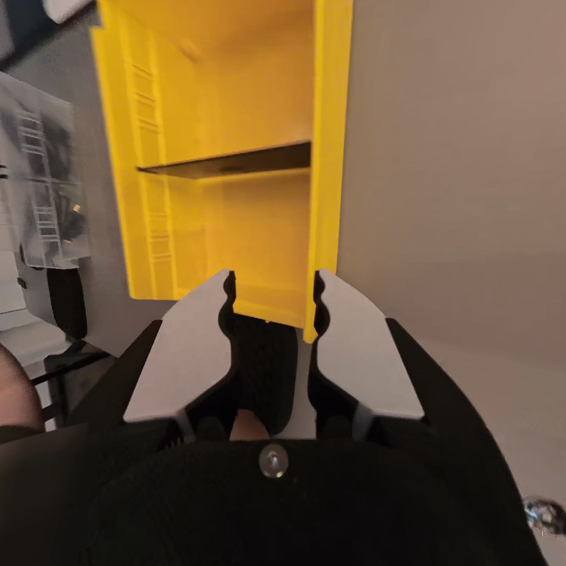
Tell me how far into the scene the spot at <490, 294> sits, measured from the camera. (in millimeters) 204 mm
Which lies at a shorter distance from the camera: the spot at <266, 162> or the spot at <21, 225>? the spot at <266, 162>
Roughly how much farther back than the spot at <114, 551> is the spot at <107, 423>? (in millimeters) 21 mm
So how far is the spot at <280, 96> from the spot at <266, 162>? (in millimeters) 74 mm
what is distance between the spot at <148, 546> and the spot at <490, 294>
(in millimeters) 253 mm
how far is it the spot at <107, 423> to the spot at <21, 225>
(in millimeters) 692 mm
